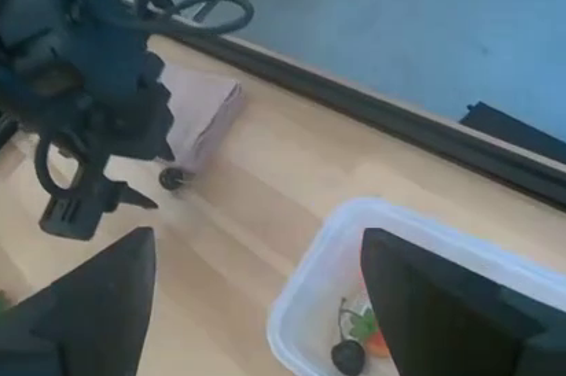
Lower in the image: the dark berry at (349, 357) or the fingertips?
the dark berry at (349, 357)

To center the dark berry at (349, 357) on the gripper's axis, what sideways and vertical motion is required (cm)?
7.9 to the right and 17.8 down

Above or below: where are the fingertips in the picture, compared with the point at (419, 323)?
above

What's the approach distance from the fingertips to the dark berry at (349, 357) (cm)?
16.0

